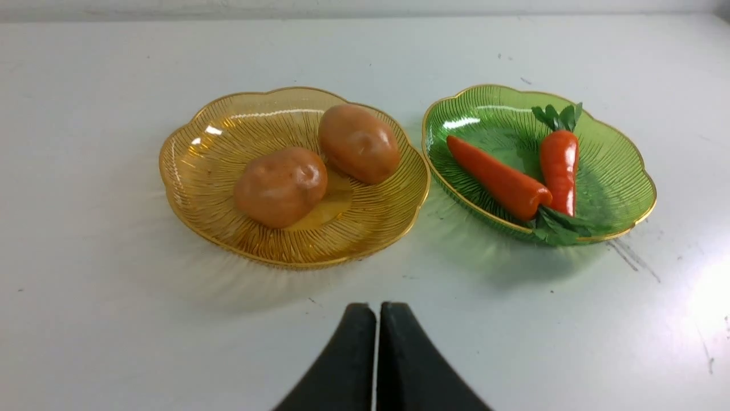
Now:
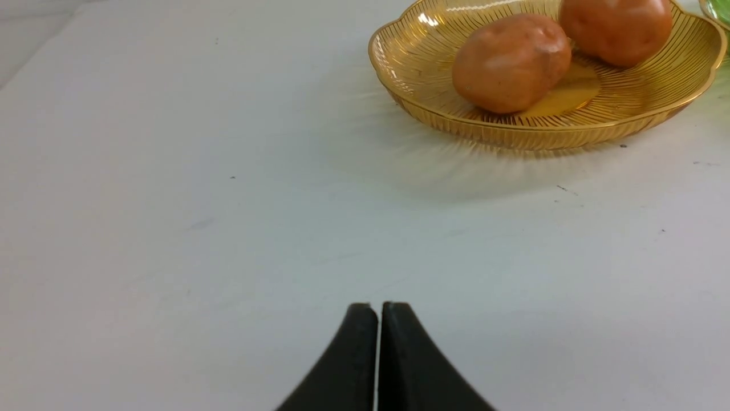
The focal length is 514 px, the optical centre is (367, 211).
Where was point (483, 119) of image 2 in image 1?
[259, 232]
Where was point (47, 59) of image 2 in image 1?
out of view
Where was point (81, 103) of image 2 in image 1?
out of view
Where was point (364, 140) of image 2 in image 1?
[153, 247]
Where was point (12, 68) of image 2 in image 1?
out of view
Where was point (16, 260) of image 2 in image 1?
out of view
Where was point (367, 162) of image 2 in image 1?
[155, 273]
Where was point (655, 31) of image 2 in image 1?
[387, 167]
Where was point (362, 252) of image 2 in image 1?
[147, 371]
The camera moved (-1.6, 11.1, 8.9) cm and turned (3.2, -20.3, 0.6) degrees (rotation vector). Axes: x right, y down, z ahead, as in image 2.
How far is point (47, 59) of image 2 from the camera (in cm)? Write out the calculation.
In image 1: out of view, so can't triangulate
Depth by eye ≈ 56.2 cm
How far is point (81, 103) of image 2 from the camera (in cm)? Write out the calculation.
In image 1: out of view, so can't triangulate
Depth by eye ≈ 47.7 cm
